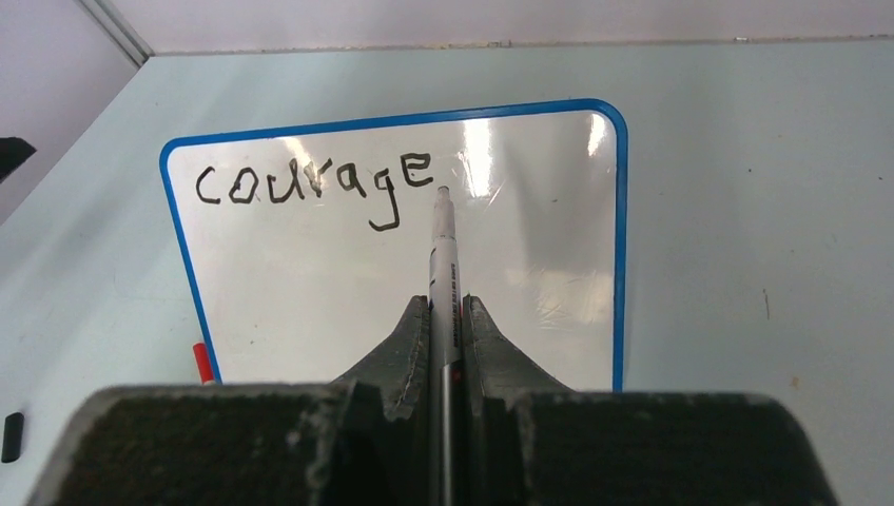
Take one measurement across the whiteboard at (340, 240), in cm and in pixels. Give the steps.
True size ≈ 29.8 cm
Endpoints: (178, 238), (624, 244)
Apparent size = sqrt((624 - 178)^2 + (244 - 238)^2) = 446 px
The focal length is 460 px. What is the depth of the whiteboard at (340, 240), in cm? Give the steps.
Distance = focal length * true size / apparent size = 460 * 29.8 / 446 = 30.7 cm
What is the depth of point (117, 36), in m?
0.72
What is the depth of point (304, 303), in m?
0.31
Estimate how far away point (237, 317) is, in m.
0.33
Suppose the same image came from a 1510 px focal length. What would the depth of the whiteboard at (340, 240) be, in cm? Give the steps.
Distance = focal length * true size / apparent size = 1510 * 29.8 / 446 = 100.9 cm
